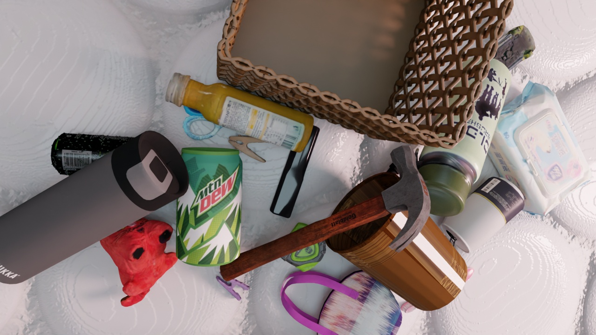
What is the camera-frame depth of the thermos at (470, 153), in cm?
56.1
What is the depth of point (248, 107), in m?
0.53
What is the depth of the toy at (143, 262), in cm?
56.6
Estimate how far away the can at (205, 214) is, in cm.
55.5
